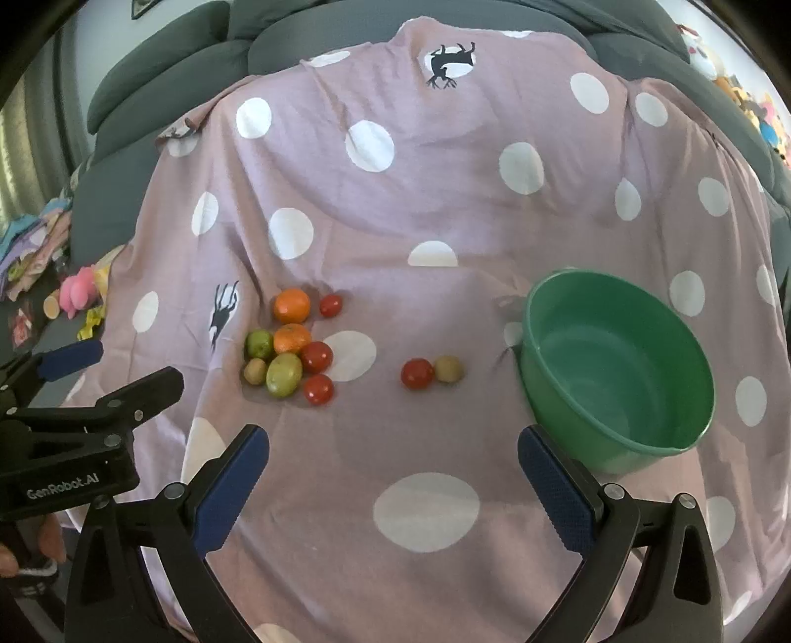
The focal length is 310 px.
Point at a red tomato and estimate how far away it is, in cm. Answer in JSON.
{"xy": [320, 389], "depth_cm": 26.6}
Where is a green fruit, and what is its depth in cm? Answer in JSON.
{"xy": [284, 374], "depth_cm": 27.1}
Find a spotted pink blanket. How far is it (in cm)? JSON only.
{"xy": [399, 179], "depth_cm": 35.3}
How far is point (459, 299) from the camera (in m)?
0.334
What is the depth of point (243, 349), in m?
0.302
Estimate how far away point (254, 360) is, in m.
0.292
